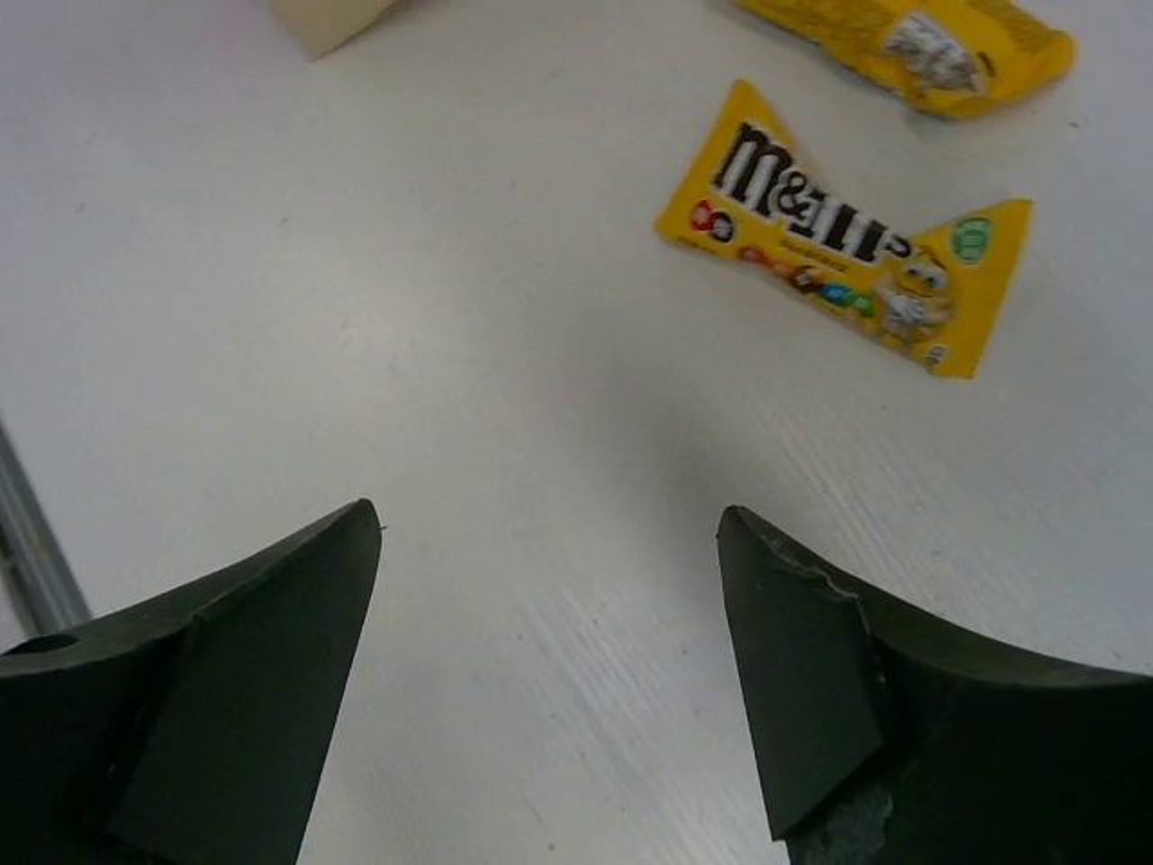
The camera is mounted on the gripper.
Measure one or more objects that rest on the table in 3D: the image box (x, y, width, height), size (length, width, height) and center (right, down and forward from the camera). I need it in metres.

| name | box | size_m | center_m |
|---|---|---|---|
| yellow candy packet | [656, 81, 376, 296] | [0.129, 0.057, 0.040] | [0.098, -0.075, 0.261] |

